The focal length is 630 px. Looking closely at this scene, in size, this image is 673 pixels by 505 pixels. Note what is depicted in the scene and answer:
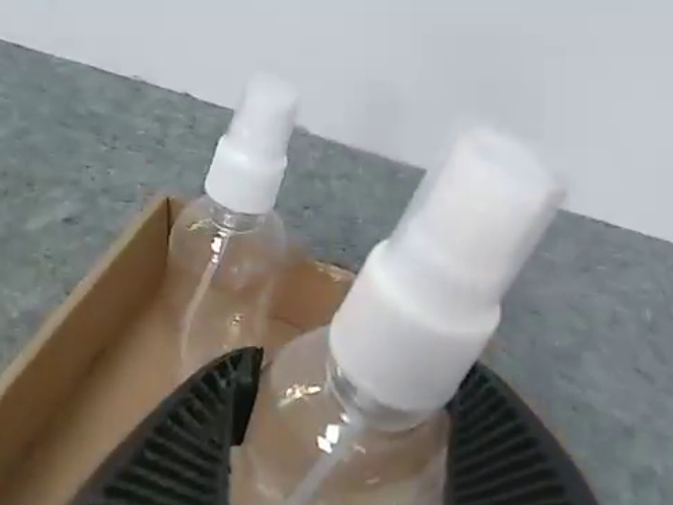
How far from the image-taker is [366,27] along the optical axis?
425mm

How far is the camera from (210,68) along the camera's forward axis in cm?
47.8

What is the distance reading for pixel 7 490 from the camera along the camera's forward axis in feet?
0.91

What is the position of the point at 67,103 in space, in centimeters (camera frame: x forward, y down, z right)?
(44.4, -10.3, -18.5)

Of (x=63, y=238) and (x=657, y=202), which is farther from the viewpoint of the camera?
(x=657, y=202)

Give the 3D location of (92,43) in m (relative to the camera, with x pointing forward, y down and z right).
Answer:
(0.487, -0.158, -0.184)

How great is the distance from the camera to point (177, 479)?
0.303 ft

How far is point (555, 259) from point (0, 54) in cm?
42.9

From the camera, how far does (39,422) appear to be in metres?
0.28

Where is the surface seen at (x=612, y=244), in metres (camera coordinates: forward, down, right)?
(0.499, -0.007, 0.225)

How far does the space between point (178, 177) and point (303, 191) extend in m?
0.09

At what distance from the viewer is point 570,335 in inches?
16.84

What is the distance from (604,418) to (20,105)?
1.415 ft

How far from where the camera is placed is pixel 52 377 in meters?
0.28

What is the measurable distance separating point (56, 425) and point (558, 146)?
38.7 centimetres

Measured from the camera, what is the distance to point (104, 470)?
9.0 cm

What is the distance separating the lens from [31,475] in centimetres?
28.5

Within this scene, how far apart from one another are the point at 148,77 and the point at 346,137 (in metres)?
0.16

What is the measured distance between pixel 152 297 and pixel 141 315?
0.039ft
